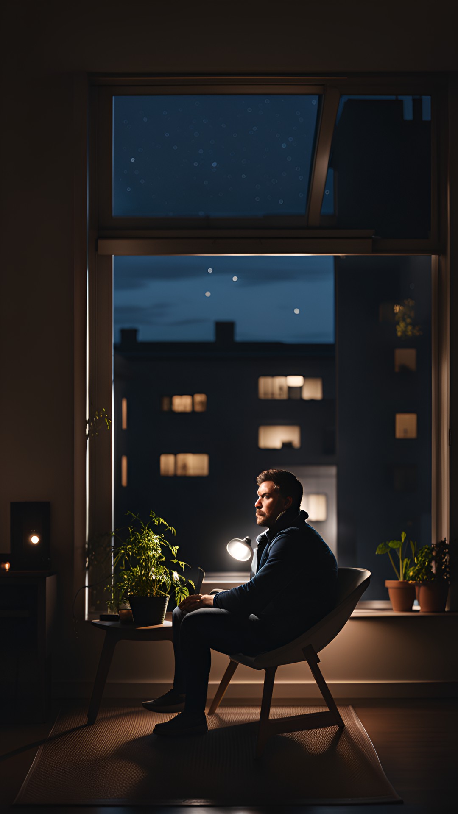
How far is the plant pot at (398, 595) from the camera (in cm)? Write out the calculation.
Edges: (400, 580), (400, 611)
Physical size ≈ 19.0 cm
Size in the image = 611 − 580 = 31 px
Focal length ≈ 690 px
Depth = focal length × physical size ÷ size in the image = 690 × 19.0 ÷ 31 = 422.9 cm
